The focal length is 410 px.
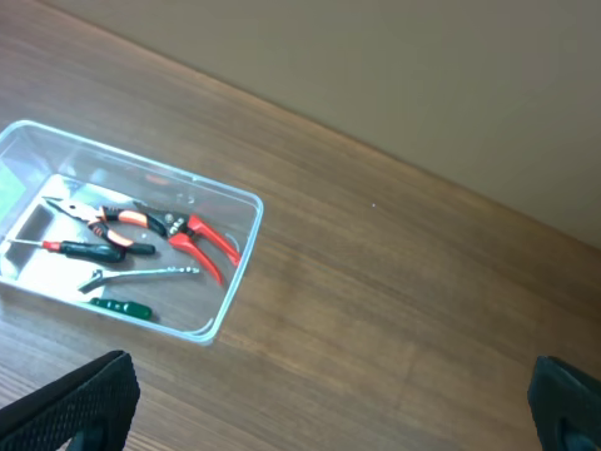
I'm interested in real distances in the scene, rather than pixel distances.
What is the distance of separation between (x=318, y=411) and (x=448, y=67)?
46.4 cm

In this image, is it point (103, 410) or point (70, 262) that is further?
point (70, 262)

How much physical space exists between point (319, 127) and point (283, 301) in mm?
310

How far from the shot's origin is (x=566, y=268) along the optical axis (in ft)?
2.085

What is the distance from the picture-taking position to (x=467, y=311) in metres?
0.578

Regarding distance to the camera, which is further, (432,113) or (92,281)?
(432,113)

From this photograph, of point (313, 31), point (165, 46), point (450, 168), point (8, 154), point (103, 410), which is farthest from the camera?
point (165, 46)

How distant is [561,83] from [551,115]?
0.050m

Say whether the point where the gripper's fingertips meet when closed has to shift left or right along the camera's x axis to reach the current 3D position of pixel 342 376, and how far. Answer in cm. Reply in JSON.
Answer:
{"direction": "right", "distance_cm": 4.7}

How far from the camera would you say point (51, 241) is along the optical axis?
1.789ft

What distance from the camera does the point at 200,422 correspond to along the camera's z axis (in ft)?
1.556

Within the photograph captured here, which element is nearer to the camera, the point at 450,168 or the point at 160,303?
the point at 160,303

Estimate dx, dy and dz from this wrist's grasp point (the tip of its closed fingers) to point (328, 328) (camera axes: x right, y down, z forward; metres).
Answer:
(0.031, 0.104, 0.448)

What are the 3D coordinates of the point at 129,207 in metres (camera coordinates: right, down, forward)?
(-0.235, -0.025, 0.581)

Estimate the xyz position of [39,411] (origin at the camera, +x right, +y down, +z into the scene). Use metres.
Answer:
(-0.042, 0.030, 0.068)

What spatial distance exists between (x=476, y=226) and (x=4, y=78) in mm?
771

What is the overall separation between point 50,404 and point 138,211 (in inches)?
21.16

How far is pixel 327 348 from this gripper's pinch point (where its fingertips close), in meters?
0.454

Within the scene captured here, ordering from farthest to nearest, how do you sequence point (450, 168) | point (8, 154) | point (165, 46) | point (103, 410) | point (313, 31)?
1. point (165, 46)
2. point (450, 168)
3. point (313, 31)
4. point (8, 154)
5. point (103, 410)

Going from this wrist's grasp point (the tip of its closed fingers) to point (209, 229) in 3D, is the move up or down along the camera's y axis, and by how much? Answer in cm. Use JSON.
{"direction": "up", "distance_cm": 2.9}

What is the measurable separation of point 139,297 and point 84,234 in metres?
0.116

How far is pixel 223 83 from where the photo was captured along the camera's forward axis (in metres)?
0.707

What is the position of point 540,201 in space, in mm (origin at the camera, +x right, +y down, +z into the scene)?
(390, -40, 628)

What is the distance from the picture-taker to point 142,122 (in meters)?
0.647

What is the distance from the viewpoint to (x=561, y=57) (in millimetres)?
436

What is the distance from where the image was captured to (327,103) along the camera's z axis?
0.652 metres

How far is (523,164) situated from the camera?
1.909 ft
